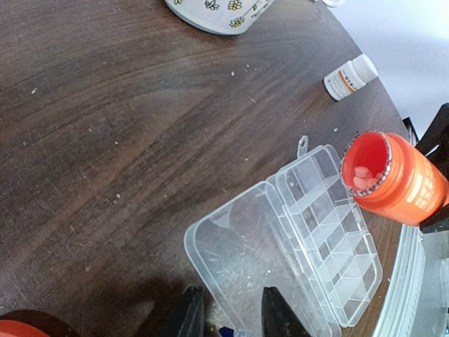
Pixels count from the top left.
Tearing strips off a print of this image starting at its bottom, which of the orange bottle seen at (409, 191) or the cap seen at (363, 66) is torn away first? the orange bottle
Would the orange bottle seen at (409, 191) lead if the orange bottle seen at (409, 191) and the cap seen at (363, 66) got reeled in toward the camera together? yes
